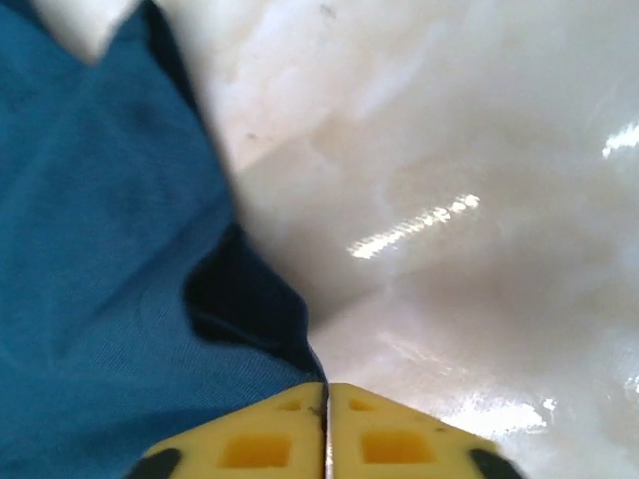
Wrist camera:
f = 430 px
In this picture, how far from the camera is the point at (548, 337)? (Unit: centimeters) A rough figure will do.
10 cm.
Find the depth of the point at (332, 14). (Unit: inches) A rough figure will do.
4 in.
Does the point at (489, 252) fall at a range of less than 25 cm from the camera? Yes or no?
Yes.
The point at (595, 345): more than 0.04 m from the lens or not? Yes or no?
Yes.
